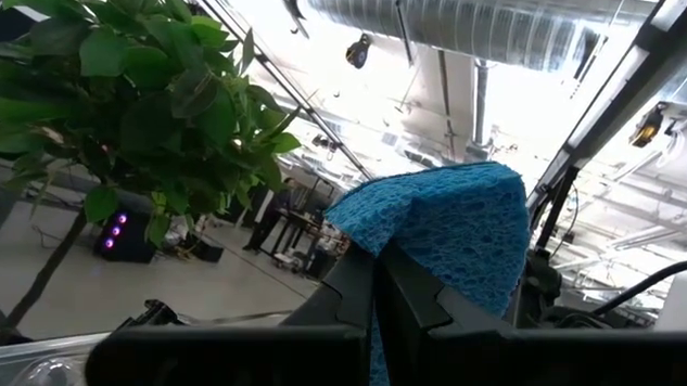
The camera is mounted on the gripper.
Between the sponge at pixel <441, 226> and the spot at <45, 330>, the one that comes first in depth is the sponge at pixel <441, 226>.
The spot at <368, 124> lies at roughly 460.2 centimeters from the camera.
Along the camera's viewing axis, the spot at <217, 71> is 25.9 centimeters out.
